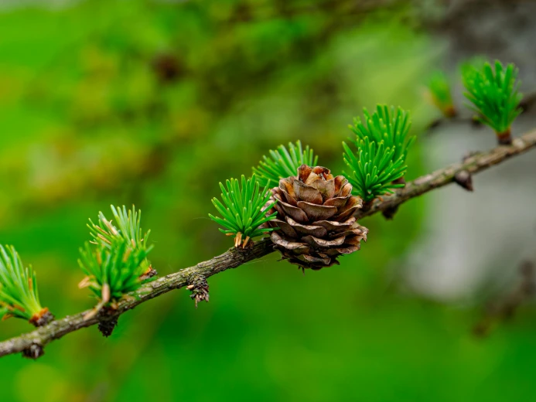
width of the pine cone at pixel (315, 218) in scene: 0.026 metres
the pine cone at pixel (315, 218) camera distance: 0.223 metres
